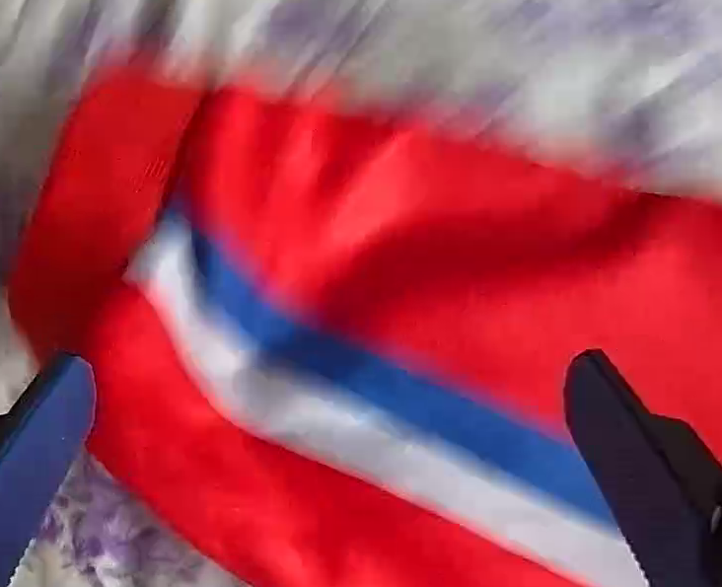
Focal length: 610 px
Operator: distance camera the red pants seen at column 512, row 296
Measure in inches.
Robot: 6.9in.
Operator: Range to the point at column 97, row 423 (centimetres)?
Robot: 13.3cm.
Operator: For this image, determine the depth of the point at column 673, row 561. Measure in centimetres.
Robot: 7.7cm.
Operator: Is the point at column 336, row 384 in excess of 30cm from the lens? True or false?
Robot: False.
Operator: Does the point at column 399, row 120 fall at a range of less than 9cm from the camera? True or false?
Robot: False.
